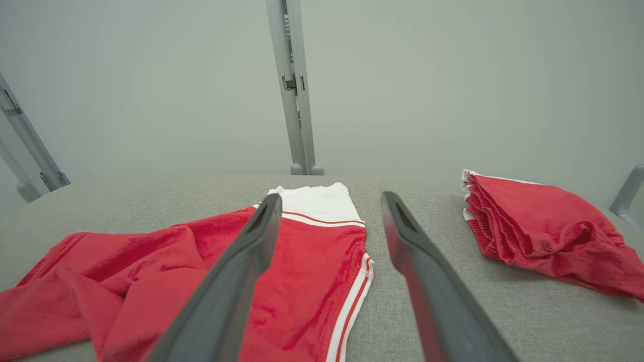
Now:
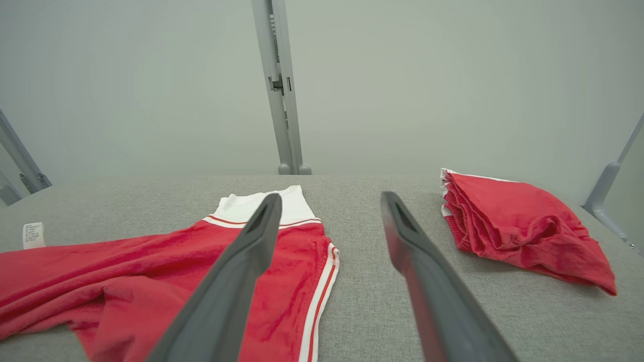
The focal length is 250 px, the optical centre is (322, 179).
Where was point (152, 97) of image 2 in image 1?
[167, 98]
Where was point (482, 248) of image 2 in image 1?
[510, 255]
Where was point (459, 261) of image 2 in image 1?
[484, 268]
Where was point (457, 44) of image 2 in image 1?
[477, 41]
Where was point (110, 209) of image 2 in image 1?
[125, 208]
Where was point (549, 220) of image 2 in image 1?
[583, 226]
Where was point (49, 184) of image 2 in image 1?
[67, 182]
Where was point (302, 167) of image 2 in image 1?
[314, 167]
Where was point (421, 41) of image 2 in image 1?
[439, 38]
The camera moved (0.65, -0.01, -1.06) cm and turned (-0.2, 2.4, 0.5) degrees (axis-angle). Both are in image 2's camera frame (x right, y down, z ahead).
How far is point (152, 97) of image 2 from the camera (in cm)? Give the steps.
Same point in image 1: (167, 98)
Lens distortion: small
Corrected for the turn = (167, 98) rotated by (0.2, -2.4, -0.5) degrees = (151, 96)
Disparity in x = 151 - 152 = -1 px, too small to triangulate
Depth ≈ 73.5 cm
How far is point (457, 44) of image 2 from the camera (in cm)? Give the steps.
Same point in image 1: (477, 41)
Lens distortion: small
Corrected for the turn = (477, 41) rotated by (0.2, -2.4, -0.5) degrees = (462, 42)
Disparity in x = 462 - 457 = 5 px, too small to triangulate
Depth ≈ 57.6 cm
